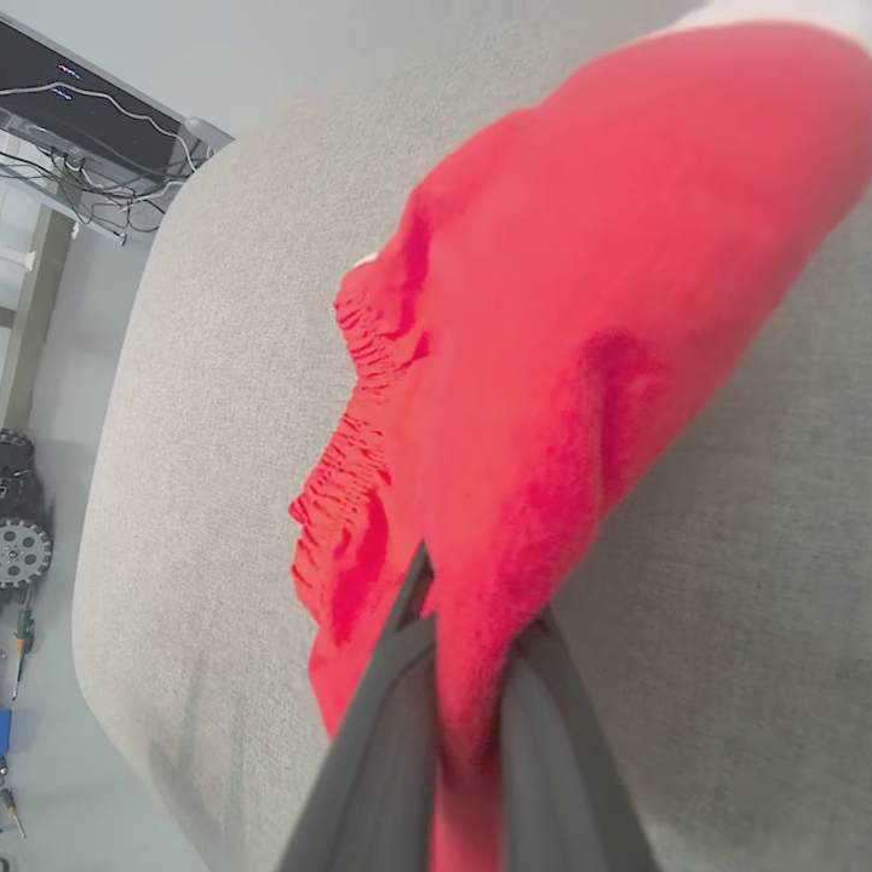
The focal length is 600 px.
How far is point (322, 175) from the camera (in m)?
0.37
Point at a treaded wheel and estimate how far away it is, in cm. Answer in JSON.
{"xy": [12, 546], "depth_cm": 153.7}
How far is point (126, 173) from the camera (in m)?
1.32
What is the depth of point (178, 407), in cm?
39.8
